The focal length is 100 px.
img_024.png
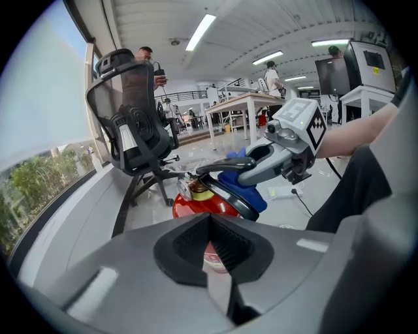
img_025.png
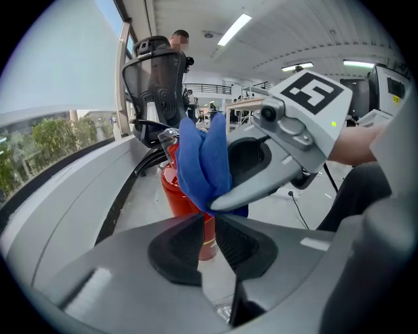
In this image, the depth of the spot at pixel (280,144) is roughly eleven centimetres.
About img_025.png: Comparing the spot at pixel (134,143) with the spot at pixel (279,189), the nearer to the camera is the spot at pixel (279,189).
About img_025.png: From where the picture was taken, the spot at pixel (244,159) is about fourteen centimetres away.
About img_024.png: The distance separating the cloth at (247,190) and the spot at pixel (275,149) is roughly nine centimetres.
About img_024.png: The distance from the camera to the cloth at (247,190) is seventeen centimetres.
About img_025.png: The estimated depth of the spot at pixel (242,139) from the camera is thirteen centimetres.
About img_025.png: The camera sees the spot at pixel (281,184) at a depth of ten centimetres.
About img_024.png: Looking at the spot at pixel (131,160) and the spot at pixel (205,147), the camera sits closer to the spot at pixel (131,160).
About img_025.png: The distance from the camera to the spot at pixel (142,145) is one hundred sixteen centimetres.
